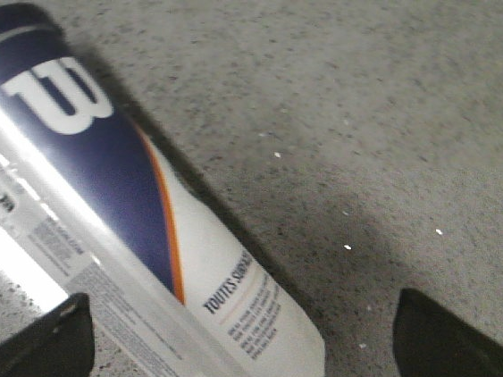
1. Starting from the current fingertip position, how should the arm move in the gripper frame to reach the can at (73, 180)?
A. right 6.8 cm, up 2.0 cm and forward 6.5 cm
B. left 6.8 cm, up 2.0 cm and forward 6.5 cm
B. left 6.8 cm, up 2.0 cm and forward 6.5 cm
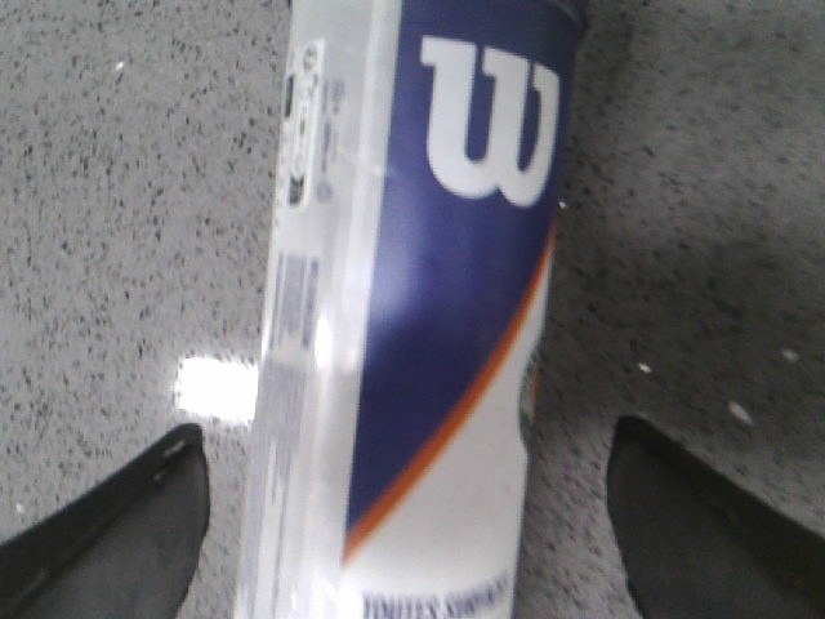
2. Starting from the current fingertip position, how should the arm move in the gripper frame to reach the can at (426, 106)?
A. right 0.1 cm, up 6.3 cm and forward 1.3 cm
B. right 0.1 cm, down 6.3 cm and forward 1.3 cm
A. right 0.1 cm, up 6.3 cm and forward 1.3 cm
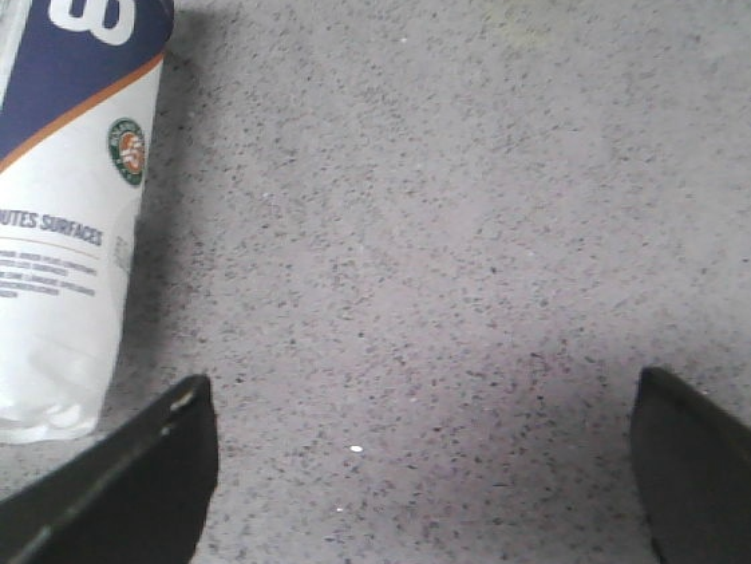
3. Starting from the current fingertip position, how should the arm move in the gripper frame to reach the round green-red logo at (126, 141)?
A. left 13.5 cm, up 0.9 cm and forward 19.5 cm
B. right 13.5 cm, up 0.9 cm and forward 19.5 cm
A. left 13.5 cm, up 0.9 cm and forward 19.5 cm
